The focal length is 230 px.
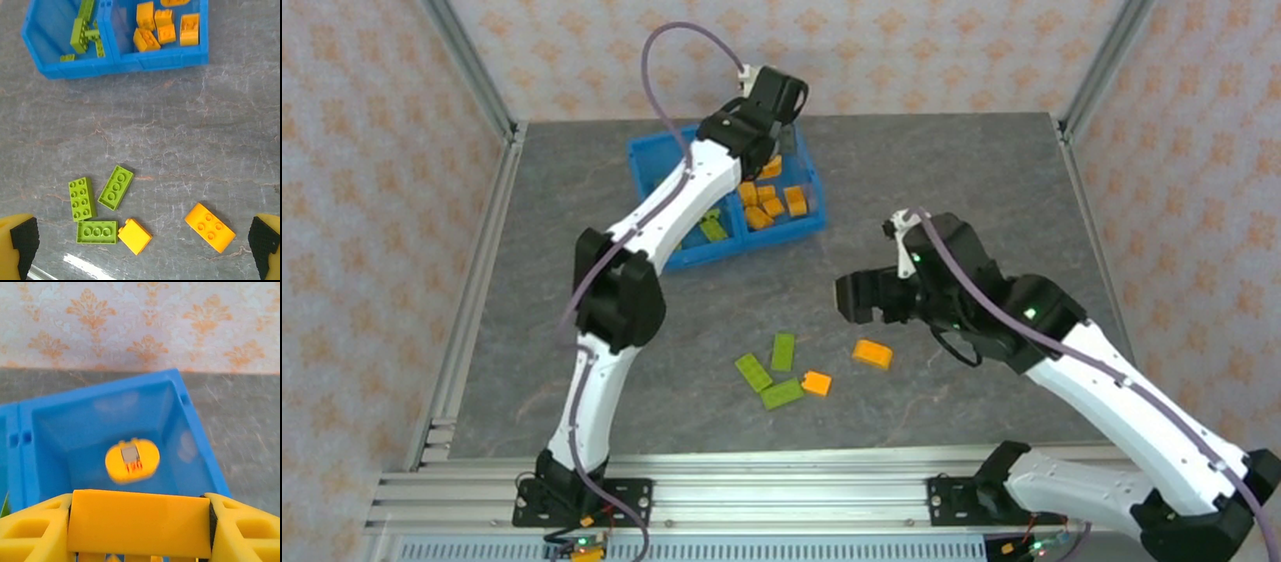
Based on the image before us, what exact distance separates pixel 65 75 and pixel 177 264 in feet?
1.214

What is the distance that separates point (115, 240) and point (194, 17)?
0.397 meters

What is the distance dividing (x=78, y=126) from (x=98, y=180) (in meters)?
0.113

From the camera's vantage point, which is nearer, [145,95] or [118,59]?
[118,59]

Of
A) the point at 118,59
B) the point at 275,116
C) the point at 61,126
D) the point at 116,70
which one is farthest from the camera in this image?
the point at 61,126

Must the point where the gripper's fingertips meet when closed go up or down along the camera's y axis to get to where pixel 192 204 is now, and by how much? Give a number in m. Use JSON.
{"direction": "down", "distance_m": 0.058}

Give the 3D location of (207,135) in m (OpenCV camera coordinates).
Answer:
(0.106, -0.007, 0.355)

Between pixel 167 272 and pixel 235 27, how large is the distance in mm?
416

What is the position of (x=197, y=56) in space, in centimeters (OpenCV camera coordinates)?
(8.9, -12.9, 35.0)

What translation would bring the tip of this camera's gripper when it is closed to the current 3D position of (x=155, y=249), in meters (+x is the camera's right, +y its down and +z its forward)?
(0.021, 0.122, 0.231)

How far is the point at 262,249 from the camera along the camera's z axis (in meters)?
0.084

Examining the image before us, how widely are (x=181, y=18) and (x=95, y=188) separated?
33.7 centimetres

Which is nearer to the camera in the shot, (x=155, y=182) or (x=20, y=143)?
(x=155, y=182)

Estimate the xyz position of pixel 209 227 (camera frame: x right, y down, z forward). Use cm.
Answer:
(9.1, 11.5, 29.8)

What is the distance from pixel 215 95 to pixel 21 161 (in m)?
0.375

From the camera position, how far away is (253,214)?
305 mm

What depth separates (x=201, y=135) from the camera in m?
0.359

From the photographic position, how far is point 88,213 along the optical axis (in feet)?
1.141

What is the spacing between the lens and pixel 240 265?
29.1 cm

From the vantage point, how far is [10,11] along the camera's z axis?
1.986ft

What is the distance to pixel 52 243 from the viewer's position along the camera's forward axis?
1.212ft

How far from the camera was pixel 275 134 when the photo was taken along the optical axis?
0.329 metres

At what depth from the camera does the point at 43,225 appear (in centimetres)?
38.4

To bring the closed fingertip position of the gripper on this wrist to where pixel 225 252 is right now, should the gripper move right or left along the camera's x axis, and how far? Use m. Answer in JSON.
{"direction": "right", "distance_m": 0.112}

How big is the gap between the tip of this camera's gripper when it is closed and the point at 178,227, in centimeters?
25.5

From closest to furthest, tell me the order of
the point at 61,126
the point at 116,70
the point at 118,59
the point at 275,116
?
1. the point at 275,116
2. the point at 118,59
3. the point at 116,70
4. the point at 61,126
